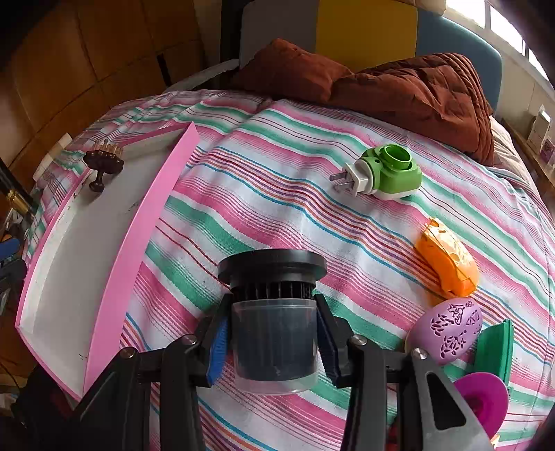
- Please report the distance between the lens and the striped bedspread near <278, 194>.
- approx. 7.1 inches
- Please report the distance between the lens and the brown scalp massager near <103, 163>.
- approx. 7.7 inches
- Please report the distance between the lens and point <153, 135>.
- approx. 9.0 inches
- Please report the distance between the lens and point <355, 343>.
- approx. 3.0 inches
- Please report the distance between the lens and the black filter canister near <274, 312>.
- approx. 3.5 inches
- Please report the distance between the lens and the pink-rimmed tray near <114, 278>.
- approx. 4.5 inches
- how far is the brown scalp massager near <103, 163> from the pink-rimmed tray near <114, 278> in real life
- approx. 7.3 inches
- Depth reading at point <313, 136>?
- approx. 9.1 inches
